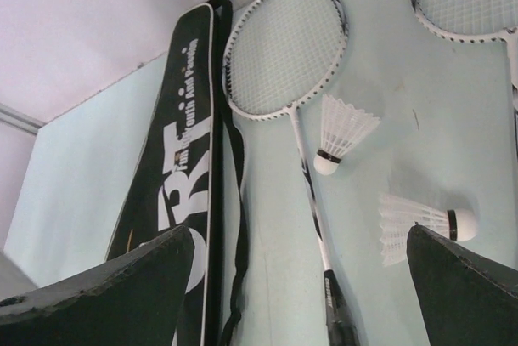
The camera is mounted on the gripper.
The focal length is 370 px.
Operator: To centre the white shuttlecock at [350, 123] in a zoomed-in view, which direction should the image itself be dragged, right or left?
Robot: left
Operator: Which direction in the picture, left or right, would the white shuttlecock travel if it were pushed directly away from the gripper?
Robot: right
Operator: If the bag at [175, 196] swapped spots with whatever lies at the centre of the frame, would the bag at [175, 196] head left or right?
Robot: right
